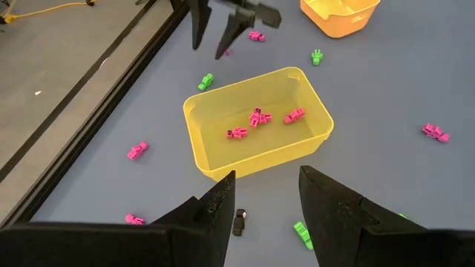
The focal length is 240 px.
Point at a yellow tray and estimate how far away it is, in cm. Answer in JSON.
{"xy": [277, 91], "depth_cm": 39.8}
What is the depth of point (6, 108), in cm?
168.9
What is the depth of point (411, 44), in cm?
44.8
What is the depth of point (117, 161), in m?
0.39
